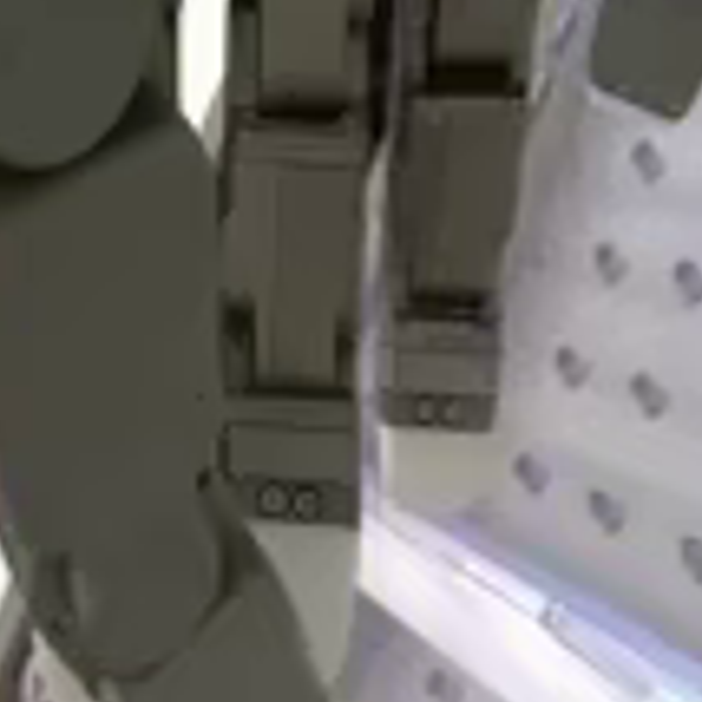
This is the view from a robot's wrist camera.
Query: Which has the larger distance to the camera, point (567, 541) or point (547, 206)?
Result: point (547, 206)
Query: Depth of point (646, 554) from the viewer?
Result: 22.7 cm
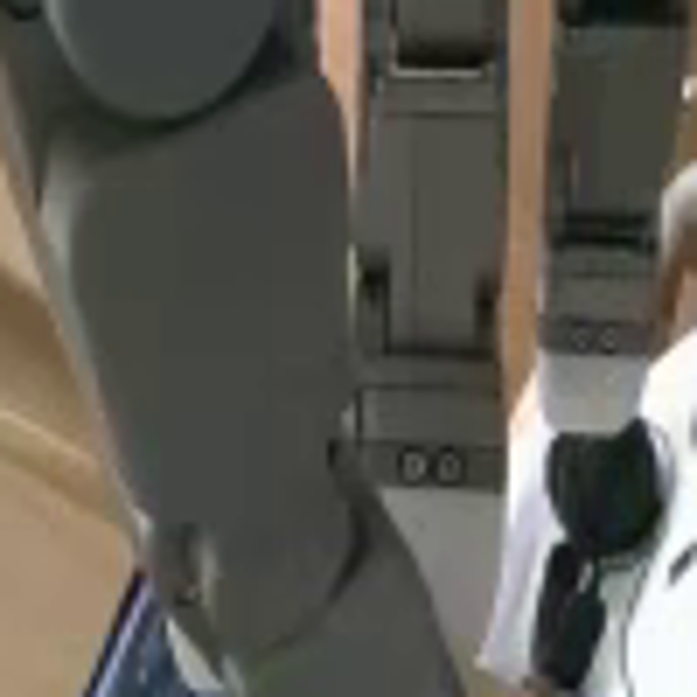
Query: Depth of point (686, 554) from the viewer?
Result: 77.9 cm
